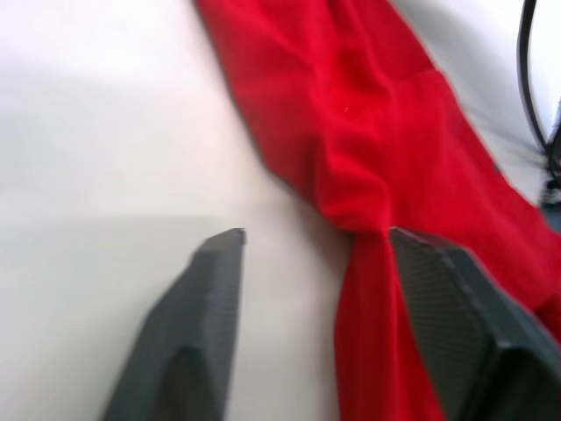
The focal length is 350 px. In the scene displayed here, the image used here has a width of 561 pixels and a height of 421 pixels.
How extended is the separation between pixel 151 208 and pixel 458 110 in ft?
0.552

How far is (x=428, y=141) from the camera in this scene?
0.156 meters

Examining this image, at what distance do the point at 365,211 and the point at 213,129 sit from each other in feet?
0.210

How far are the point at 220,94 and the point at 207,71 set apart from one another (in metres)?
0.012

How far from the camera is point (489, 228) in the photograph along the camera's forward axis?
0.472 ft

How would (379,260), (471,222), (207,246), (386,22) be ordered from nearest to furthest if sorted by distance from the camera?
(207,246) → (379,260) → (471,222) → (386,22)

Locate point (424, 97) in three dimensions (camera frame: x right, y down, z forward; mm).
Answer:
(71, -55, 170)

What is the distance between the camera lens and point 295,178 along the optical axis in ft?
0.392

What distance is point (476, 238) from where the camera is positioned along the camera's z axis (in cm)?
14.1

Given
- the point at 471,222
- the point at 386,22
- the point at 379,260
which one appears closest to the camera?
the point at 379,260

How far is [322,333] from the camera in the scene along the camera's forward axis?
11.3cm

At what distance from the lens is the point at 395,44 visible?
7.57 inches

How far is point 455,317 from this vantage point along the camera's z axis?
64mm

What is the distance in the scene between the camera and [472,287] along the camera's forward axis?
0.209 feet

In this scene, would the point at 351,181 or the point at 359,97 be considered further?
the point at 359,97

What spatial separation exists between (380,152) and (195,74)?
79 millimetres

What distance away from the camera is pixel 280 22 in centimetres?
14.7

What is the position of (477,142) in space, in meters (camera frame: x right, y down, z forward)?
(0.107, -0.036, 0.186)

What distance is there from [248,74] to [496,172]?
0.449ft

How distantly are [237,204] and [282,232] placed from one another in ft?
0.063

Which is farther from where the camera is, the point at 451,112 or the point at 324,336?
the point at 451,112

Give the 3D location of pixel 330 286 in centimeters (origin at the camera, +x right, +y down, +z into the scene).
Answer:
(1.8, 2.7, 12.3)

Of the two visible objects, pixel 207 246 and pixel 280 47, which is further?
pixel 280 47
